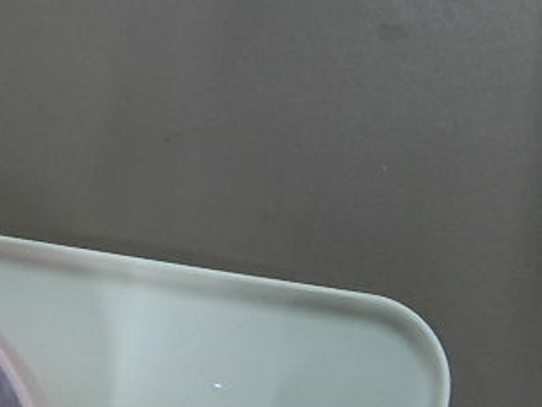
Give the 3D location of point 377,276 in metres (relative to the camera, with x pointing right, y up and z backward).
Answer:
(0.045, -0.031, -0.359)

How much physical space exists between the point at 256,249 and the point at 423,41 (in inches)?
4.70

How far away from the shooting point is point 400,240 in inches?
14.18

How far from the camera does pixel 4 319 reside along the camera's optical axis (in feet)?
1.21

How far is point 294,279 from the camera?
0.36m

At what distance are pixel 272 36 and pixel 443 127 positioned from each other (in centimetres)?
8.7

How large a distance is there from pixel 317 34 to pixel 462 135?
3.13 inches

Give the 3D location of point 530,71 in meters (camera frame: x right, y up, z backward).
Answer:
(0.113, 0.058, -0.367)

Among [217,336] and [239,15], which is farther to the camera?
[239,15]

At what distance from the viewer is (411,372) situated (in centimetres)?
34.9

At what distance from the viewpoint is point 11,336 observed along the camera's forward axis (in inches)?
14.43

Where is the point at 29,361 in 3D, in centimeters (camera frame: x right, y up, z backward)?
(-10.8, -7.1, -36.4)

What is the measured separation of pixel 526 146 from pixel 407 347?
0.10 m

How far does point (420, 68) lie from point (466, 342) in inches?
4.74

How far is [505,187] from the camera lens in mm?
360

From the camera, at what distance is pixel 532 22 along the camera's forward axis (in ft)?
1.21

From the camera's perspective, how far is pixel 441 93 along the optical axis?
0.37m

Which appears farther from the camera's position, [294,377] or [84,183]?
[84,183]

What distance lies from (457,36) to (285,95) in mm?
80

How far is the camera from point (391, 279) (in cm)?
35.8
